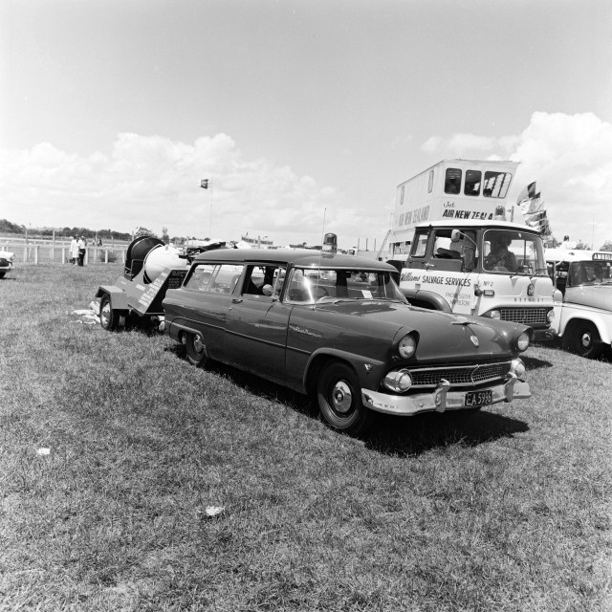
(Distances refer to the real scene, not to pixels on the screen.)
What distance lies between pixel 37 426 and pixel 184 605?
2664 millimetres

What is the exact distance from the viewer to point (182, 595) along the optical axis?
2432 millimetres

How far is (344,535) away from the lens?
2977 millimetres

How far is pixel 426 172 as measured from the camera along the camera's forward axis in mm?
14133

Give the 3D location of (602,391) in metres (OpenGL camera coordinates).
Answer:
(3.81, -1.10, -6.57)

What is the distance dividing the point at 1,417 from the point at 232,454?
2237 mm

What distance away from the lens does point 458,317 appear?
4918 millimetres

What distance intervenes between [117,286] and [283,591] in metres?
8.12

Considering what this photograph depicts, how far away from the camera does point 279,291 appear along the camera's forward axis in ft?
17.8

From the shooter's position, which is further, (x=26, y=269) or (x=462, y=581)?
(x=26, y=269)

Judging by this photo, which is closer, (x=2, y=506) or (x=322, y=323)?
(x=2, y=506)

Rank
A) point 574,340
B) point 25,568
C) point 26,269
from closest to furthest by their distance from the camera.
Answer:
point 25,568 < point 574,340 < point 26,269

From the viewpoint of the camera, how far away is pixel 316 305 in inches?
200

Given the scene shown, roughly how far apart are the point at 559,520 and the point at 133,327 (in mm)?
7662

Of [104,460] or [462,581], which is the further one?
[104,460]

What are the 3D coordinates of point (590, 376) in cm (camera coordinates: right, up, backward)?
(412, -102, -741)

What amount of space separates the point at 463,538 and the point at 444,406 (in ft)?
4.37

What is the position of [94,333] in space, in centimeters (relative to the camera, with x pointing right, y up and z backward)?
(-354, -45, -855)

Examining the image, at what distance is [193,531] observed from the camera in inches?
115

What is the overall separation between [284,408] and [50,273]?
17214 mm

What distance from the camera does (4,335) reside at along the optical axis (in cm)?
801

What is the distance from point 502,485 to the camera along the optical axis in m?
3.68

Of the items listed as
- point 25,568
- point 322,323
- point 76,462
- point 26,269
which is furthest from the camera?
point 26,269
